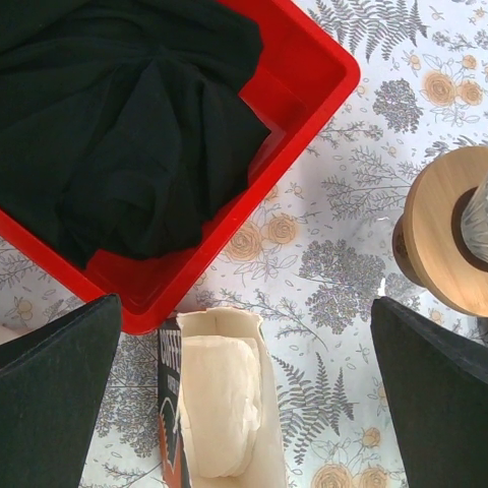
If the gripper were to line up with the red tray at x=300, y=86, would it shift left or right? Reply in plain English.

In the photo, the red tray at x=300, y=86 is found to the right of the gripper.

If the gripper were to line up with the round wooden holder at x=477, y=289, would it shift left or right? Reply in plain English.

In the photo, the round wooden holder at x=477, y=289 is found to the right of the gripper.

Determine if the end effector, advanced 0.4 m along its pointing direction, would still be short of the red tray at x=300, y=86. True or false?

False

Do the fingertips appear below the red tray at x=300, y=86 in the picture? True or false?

True.

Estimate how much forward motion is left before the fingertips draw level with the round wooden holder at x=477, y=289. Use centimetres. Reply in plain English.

For the fingertips to be even with the round wooden holder at x=477, y=289, the arm must advance 8.4 cm.

